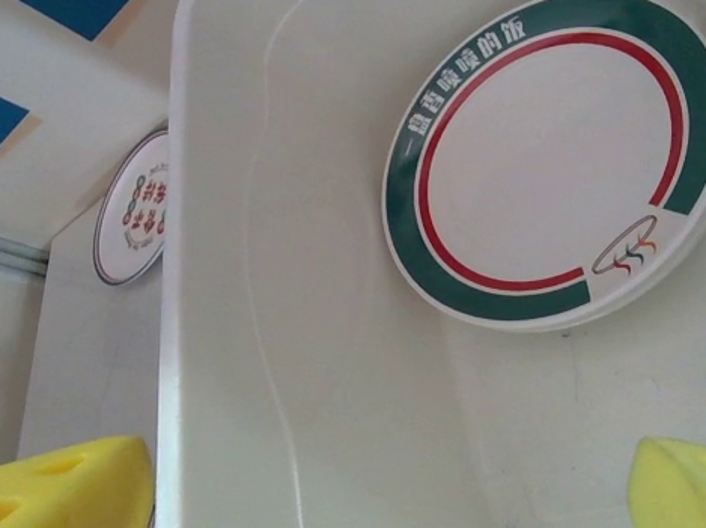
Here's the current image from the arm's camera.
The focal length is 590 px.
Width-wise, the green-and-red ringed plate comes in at 174 millimeters.
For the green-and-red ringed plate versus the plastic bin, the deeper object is the green-and-red ringed plate.
